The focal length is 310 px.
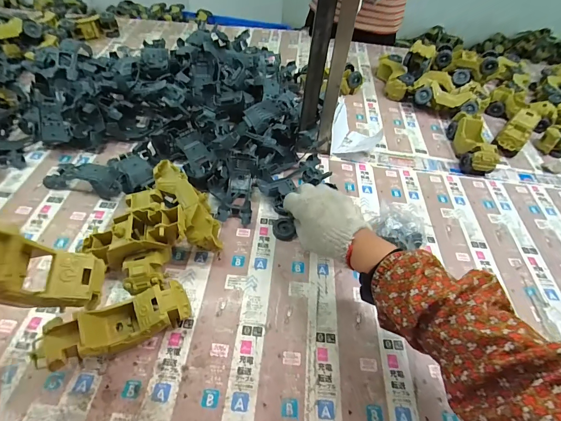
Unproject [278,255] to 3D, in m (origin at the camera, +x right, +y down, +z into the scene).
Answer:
(-0.004, 0.074, 0.512)

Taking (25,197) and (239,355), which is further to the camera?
(25,197)

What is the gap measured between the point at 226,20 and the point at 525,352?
1637mm

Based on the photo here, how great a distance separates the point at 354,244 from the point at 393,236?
113 mm

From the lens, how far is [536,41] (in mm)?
1617

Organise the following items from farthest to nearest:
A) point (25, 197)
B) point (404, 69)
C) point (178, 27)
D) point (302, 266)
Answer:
point (178, 27) > point (404, 69) > point (25, 197) > point (302, 266)

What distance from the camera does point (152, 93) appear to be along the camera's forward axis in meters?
0.67

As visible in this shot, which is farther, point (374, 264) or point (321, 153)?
point (321, 153)

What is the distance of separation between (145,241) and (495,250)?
0.57 meters

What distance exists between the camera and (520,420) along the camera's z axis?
23.6 centimetres

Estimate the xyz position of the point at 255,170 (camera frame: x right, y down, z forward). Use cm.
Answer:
(-4.8, -7.6, 59.3)

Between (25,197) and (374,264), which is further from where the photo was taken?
(25,197)

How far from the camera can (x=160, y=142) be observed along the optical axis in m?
0.64

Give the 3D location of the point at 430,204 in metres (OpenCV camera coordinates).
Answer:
(0.289, -0.011, 0.607)

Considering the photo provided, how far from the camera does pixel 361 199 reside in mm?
602

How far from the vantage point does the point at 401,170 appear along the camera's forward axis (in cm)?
66.3

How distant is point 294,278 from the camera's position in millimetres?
488

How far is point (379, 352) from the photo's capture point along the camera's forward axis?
0.43 meters

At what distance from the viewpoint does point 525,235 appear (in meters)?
0.57

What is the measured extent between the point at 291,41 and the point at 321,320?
2.933ft

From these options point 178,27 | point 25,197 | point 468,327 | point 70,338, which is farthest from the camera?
point 178,27

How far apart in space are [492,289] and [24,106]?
0.91 meters

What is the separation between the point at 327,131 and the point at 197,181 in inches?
10.72
